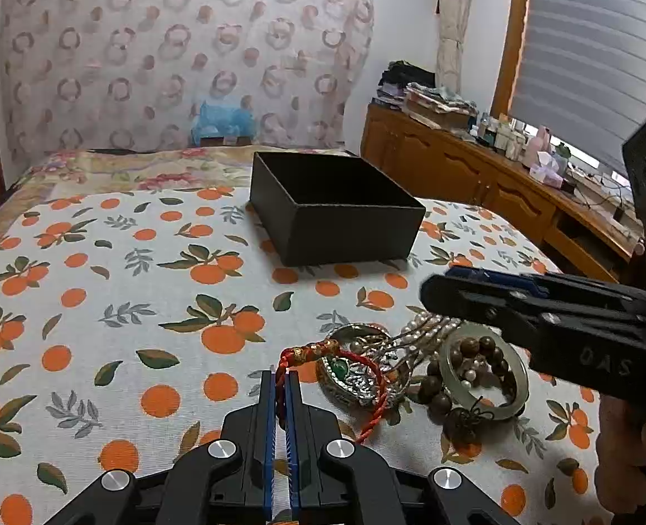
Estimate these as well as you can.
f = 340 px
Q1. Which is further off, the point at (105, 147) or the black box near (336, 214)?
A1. point at (105, 147)

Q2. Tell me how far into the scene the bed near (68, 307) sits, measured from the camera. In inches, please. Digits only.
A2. 7.5

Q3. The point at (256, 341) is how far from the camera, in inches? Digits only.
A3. 8.2

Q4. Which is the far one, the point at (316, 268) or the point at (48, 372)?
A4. point at (316, 268)

